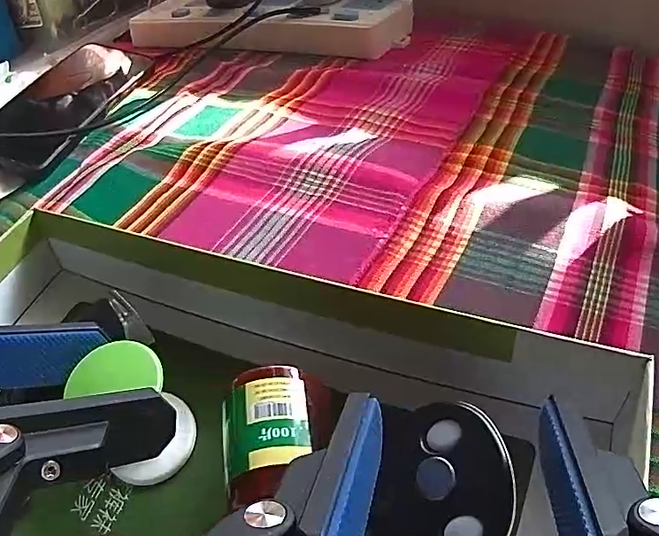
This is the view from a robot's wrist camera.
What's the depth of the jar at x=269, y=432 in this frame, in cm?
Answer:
12.9 cm
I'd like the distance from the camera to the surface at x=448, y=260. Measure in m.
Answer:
0.211 m
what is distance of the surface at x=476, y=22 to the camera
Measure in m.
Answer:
0.413 m
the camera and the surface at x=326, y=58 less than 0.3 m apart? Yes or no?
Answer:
no
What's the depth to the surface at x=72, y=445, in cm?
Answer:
10.8 cm
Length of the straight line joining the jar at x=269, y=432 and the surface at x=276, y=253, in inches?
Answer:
4.2 in
